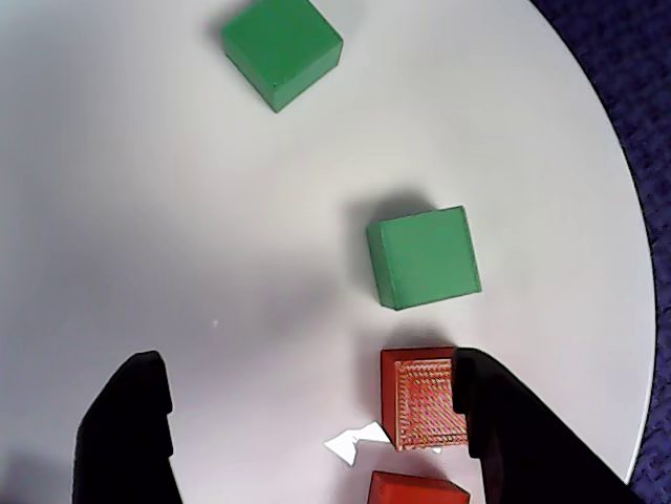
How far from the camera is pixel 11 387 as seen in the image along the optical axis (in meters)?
0.128

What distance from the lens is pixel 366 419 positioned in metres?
0.143

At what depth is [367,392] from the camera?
0.144m

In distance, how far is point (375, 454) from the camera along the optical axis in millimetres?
142
